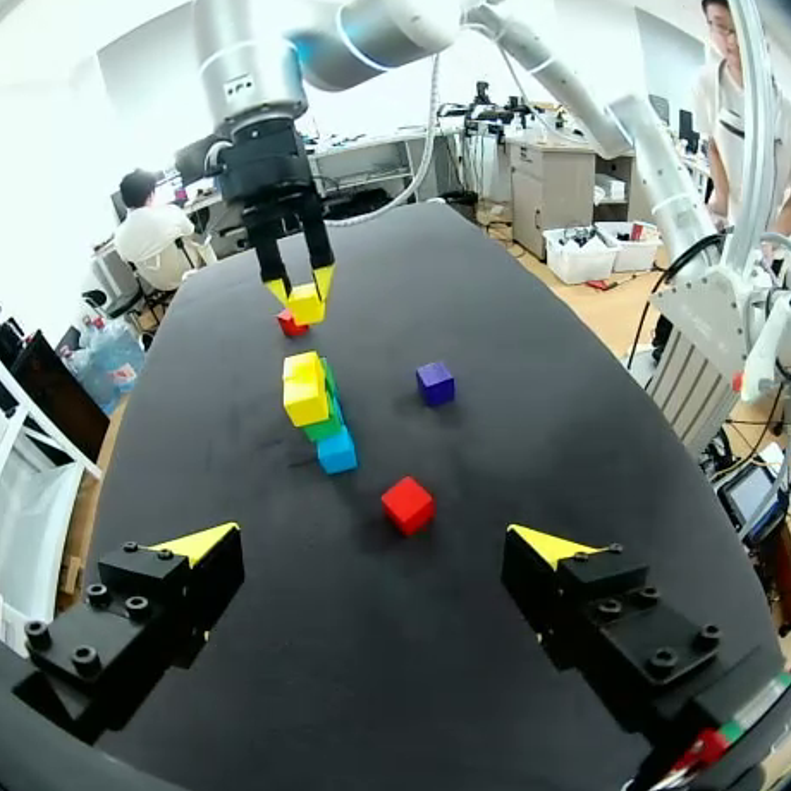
Prompt: A lid slides in horizontally and hides the yellow cube near (x=306, y=305) only after hiding the purple cube near (x=435, y=382). From which side of the image does it enter: right or left? Answer in JSON.
Response: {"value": "right"}

Prompt: Which side of the purple cube near (x=435, y=382) needs a block so the yellow cube near (x=306, y=305) can't slide sideways into it, left or right, from the camera's view? Answer in JSON.
Response: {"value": "left"}

Prompt: Which of the blue cube near (x=337, y=454) or the yellow cube near (x=306, y=305) leaves more empty space between itself and the top of the image? Answer in JSON.
Response: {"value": "the blue cube"}

